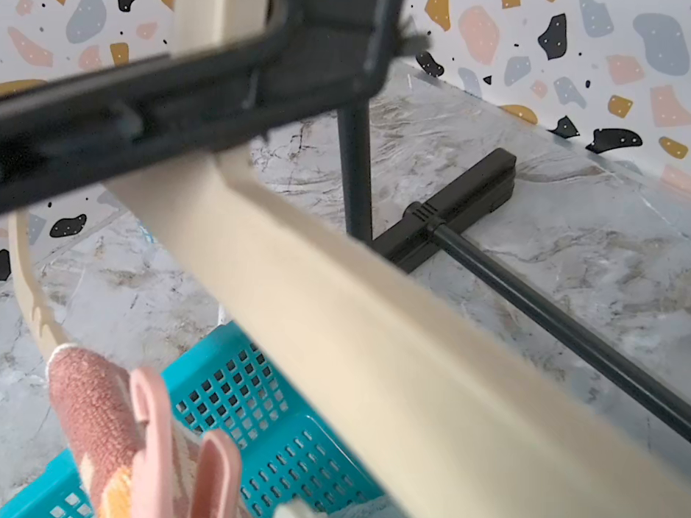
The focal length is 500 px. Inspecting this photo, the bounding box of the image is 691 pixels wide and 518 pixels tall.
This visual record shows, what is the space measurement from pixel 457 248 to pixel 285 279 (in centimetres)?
42.1

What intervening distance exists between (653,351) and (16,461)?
53.3 cm

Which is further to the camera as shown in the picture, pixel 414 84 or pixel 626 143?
pixel 414 84

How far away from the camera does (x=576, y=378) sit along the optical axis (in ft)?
1.351

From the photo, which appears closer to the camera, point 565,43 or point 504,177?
point 504,177

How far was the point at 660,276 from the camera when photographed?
472 mm

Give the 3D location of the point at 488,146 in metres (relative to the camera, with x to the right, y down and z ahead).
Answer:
(0.154, -0.115, 0.594)

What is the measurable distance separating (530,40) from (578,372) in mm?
350

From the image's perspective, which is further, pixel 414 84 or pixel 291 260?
pixel 414 84

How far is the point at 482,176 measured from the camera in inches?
19.87

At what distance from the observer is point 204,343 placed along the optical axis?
0.323 m

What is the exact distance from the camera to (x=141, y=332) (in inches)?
18.06

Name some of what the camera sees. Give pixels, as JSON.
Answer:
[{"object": "pink clothespin", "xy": [154, 509]}]

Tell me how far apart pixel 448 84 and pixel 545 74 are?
5.00 inches

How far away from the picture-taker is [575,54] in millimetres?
566

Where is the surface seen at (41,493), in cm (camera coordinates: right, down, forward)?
(-18.2, 13.1, 26.3)

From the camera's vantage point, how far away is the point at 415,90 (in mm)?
682

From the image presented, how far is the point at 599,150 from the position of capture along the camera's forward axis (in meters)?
0.599
